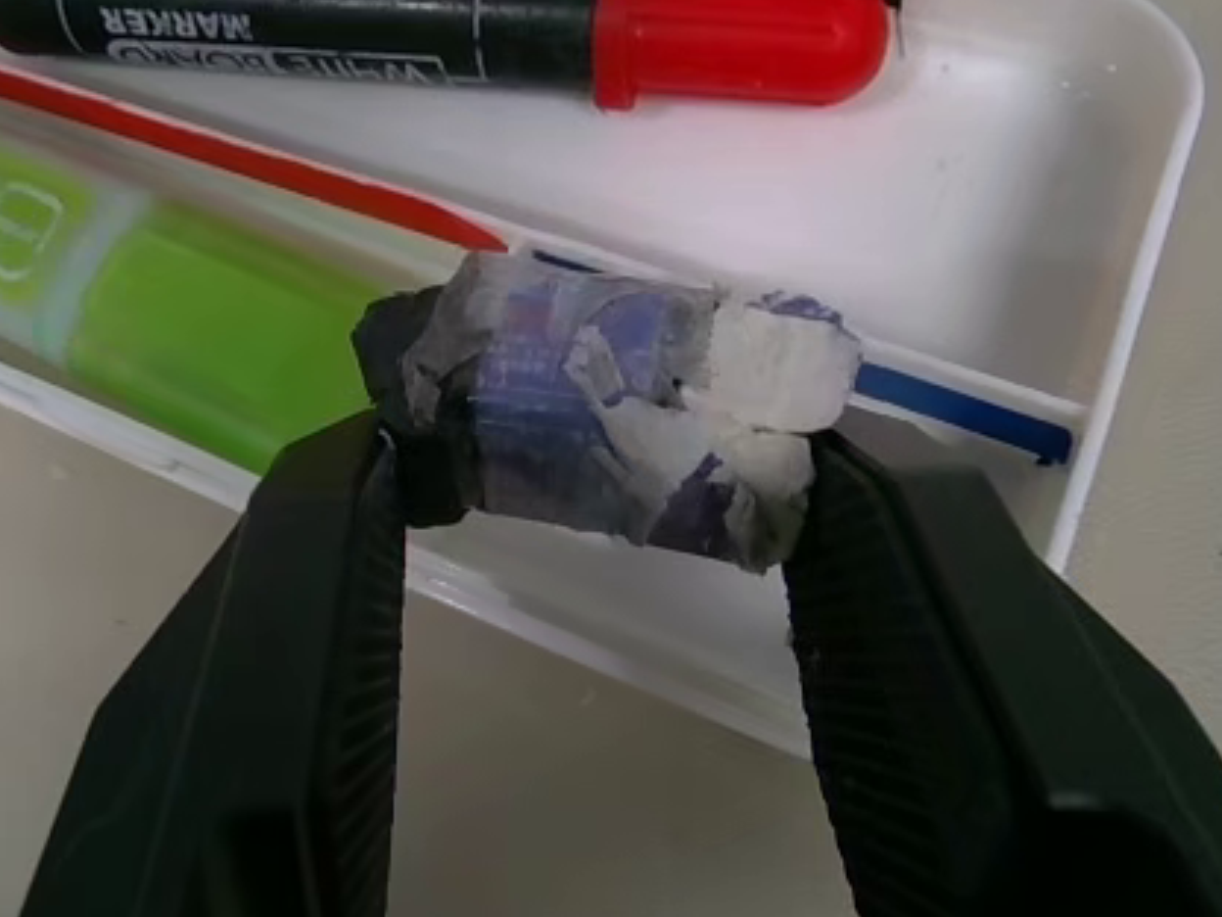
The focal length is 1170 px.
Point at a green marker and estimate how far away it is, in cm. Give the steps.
Position in the image: (177, 313)
Edges: (10, 339), (82, 168)
Size in the image = √((82 - 10)² + (339 - 168)²) = 186 px
True size ≈ 2.4 cm
Depth = focal length × true size / size in the image = 1170 × 2.4 / 186 = 15.1 cm
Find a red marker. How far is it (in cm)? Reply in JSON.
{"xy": [621, 24], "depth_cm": 13.6}
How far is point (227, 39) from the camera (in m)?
0.15
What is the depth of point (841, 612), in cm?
8.1
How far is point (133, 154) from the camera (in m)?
0.16
